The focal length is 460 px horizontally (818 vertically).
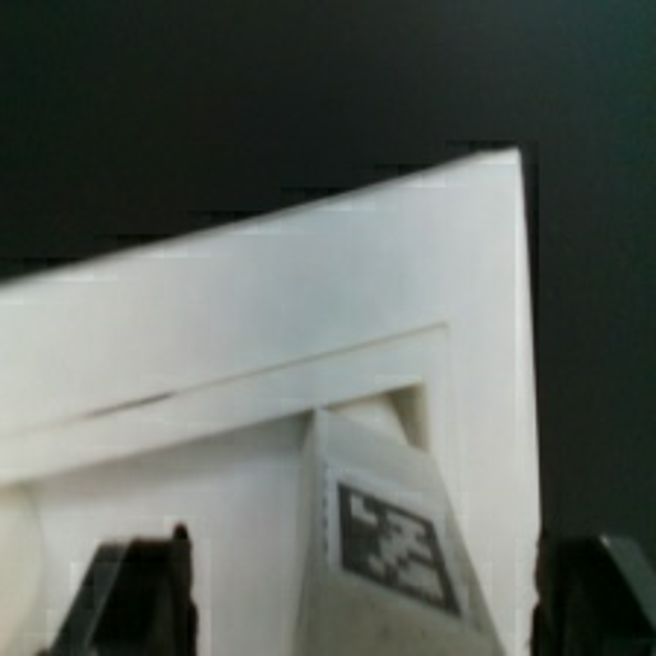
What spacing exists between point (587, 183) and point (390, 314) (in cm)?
7.0

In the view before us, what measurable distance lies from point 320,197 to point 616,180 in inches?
3.46

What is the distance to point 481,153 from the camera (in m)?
0.136

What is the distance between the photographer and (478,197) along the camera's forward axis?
10.9 cm

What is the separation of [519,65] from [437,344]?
0.188 ft

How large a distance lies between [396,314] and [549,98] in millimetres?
64

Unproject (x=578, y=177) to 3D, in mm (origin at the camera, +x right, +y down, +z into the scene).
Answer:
(73, -24, 137)

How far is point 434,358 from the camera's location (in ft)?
0.369

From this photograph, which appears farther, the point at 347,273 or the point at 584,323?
the point at 584,323

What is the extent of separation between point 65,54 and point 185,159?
36 mm

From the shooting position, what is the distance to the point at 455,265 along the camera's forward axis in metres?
0.110

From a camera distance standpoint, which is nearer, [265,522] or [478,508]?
[478,508]

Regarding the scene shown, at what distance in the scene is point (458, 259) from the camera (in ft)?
0.362

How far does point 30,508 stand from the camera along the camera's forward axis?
0.135 metres

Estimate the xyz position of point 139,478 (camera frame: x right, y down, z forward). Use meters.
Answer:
(-0.058, 0.026, 0.138)

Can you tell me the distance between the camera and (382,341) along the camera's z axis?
11.1 cm

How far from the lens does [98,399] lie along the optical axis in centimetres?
11.2

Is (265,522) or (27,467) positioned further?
(265,522)

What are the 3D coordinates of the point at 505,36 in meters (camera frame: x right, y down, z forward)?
(0.049, -0.046, 0.133)

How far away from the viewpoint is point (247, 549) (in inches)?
5.57
